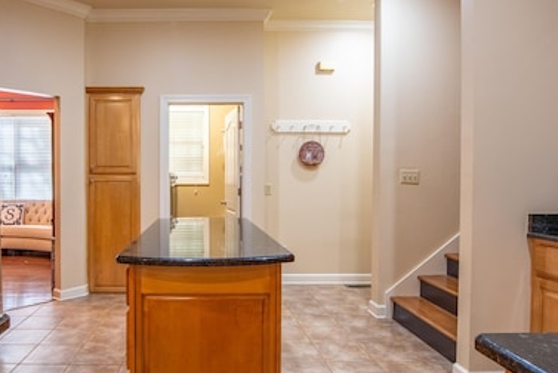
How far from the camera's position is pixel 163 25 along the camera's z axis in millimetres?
4621

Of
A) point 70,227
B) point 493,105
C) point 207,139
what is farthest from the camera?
point 207,139

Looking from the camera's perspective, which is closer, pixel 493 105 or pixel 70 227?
pixel 493 105

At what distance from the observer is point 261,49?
15.7ft

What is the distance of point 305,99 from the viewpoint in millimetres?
5191

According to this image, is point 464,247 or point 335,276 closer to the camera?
point 464,247

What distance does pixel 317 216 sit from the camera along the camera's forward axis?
523 centimetres

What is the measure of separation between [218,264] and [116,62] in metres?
3.55

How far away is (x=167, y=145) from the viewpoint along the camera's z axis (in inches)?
181

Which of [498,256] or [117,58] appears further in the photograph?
[117,58]

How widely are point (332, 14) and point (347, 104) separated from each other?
99 centimetres

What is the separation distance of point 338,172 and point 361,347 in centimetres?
227

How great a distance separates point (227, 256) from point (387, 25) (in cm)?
296

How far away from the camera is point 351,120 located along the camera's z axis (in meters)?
5.28

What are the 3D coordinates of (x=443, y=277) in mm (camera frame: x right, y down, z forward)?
(1336, 762, 4065)

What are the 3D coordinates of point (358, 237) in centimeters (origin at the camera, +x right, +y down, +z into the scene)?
(86, 58, 532)

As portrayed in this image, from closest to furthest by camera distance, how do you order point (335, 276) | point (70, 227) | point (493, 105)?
1. point (493, 105)
2. point (70, 227)
3. point (335, 276)

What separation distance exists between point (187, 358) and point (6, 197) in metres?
6.25

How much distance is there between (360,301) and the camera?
4.62m

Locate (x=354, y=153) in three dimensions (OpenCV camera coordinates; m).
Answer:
(0.81, -0.38, 5.29)

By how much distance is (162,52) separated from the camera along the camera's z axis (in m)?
4.61

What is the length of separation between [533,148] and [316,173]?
2582mm

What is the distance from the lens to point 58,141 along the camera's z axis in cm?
416
